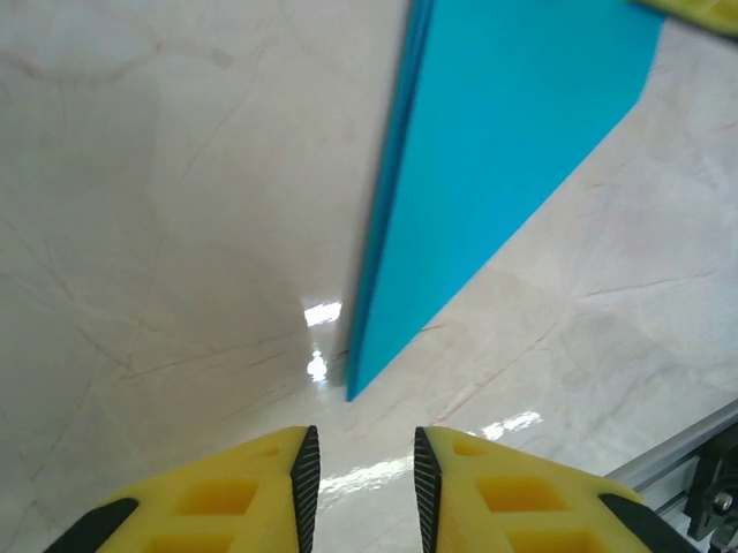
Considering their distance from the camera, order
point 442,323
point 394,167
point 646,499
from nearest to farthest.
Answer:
1. point 394,167
2. point 442,323
3. point 646,499

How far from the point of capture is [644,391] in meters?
0.206

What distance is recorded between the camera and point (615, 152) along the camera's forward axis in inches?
5.73

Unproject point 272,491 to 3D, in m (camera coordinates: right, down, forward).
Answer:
(-0.013, 0.031, 0.066)

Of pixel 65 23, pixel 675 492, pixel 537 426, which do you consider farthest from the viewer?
pixel 675 492

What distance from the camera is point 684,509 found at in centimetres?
28.5

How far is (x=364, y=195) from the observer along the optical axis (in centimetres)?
10.0

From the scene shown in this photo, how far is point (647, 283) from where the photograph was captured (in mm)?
181

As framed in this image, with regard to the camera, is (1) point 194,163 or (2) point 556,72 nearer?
(1) point 194,163

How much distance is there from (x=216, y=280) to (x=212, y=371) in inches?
0.76

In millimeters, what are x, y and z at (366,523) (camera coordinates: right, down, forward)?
(1, 71, 129)

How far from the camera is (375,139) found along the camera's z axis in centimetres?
9.8

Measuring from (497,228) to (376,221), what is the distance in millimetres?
41

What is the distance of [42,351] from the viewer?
7.5 cm

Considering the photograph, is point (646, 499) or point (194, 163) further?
point (646, 499)

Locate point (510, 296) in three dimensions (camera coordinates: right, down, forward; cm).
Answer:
(4.5, 0.6, 13.6)

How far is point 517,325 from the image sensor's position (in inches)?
5.59

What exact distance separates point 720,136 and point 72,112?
0.724ft

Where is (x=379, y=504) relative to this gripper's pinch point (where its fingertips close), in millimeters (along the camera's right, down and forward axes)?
(4, 30, 37)

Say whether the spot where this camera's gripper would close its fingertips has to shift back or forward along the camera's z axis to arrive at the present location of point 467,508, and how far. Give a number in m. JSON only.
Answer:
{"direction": "back", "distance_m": 0.031}

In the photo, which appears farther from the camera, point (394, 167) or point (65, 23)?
point (394, 167)

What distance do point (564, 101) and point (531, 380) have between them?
0.089m

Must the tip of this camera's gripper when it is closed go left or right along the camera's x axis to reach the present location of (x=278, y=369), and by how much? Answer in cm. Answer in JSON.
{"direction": "left", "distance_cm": 1.9}

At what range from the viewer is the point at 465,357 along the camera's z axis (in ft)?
0.435

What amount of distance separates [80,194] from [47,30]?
0.077ft

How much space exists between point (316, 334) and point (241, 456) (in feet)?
0.111

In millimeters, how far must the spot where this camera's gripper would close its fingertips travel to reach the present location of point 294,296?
35
